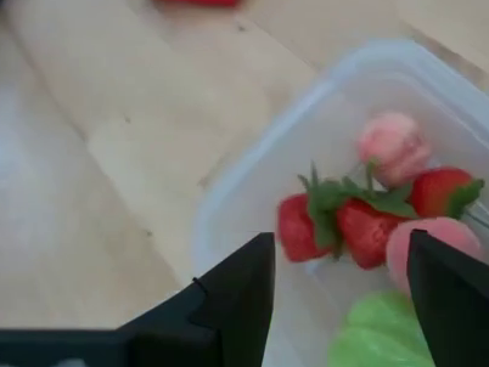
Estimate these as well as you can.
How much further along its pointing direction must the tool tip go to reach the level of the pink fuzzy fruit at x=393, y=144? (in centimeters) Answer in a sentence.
Only counting the approach direction, the pink fuzzy fruit at x=393, y=144 is forward of the fingertip plane by 6.1 centimeters.
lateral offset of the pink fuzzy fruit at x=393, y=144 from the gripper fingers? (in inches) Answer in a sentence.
The side offset from the fingertips to the pink fuzzy fruit at x=393, y=144 works out to 1.1 inches right.
